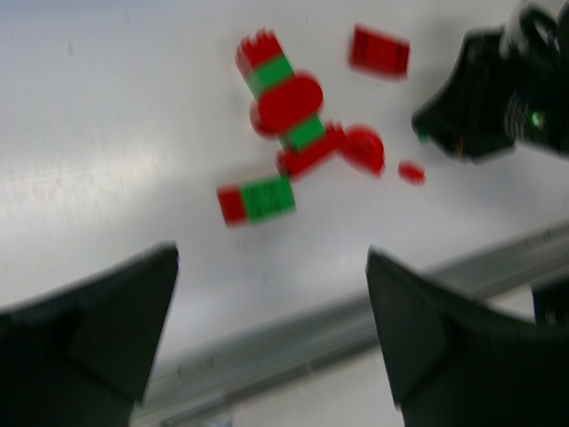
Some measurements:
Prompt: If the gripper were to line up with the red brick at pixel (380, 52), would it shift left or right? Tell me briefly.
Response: Right, that's it.

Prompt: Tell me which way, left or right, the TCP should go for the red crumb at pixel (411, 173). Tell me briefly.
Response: Right, judging by the image.

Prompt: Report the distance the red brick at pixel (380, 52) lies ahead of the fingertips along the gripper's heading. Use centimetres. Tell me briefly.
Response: Around 25.7 centimeters forward.

